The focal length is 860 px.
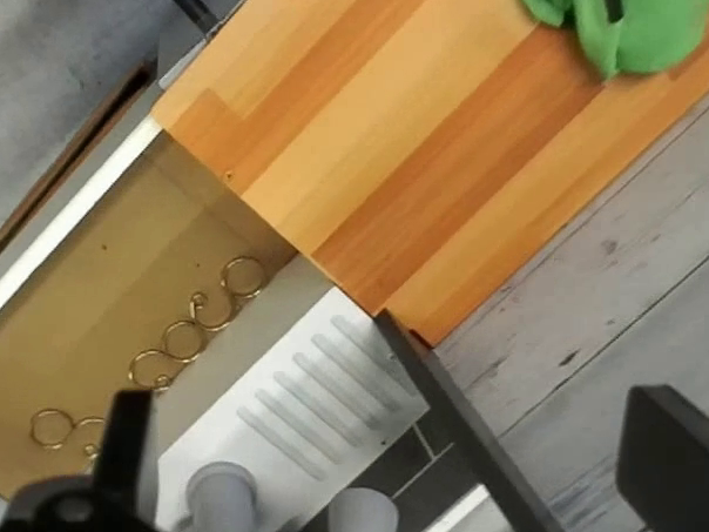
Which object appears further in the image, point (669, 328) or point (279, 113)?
point (279, 113)

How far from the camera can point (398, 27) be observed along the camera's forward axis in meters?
0.498

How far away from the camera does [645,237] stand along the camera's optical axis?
489mm

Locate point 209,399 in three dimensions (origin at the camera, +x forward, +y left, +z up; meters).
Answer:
(0.593, 0.102, -0.094)

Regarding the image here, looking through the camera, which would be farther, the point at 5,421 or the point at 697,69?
the point at 5,421

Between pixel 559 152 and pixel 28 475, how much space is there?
49.3 cm

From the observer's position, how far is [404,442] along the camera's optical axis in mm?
623

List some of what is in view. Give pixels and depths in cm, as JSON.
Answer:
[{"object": "tap", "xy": [364, 529], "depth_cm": 55.4}]

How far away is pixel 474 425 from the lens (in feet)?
1.487

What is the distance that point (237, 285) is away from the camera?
0.687 m

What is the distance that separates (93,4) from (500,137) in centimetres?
57.7

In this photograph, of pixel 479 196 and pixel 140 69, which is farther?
pixel 140 69

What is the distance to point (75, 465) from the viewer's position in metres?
0.703

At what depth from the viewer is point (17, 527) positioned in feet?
0.354

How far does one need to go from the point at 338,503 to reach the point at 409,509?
54 millimetres

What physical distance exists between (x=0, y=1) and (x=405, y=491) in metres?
0.680

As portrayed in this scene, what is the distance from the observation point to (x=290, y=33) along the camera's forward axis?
0.488 m

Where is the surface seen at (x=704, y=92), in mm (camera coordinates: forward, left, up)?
(541, -203, 101)
